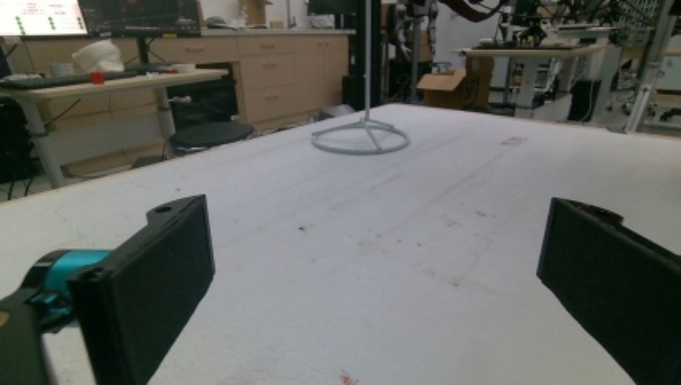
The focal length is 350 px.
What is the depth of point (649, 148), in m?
0.440
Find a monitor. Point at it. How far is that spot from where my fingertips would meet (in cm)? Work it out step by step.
Where the fingertips would meet: at (372, 211), depth ≈ 11.2 cm
Monitor: at (116, 18), depth ≈ 154.3 cm
Ahead = object depth - fingertip depth = 154.3 - 11.2 = 143.1 cm
Right of the fingertips ≈ -100.8 cm
Down from the fingertips ≈ -78.0 cm
Straight-line distance = √(ahead² + right² + down²) = √(143.1² + (-100.8)² + (-78.0)²) = 191.6 cm
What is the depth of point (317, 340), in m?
0.168
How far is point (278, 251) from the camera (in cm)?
24.0
